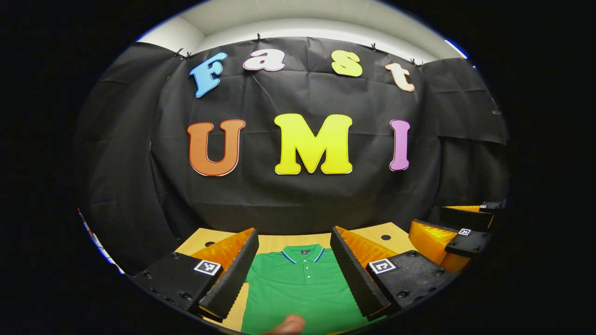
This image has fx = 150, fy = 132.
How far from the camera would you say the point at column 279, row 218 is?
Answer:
0.656 metres.
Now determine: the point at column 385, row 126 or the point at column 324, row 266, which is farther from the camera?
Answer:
The point at column 385, row 126.
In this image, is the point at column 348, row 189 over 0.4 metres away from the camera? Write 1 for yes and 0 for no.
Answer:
1
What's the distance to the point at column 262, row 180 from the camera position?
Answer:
0.636 metres.
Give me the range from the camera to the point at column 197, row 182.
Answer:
0.620 metres.
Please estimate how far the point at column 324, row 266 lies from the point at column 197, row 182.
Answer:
0.700 metres.
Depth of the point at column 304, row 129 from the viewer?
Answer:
0.636 metres.
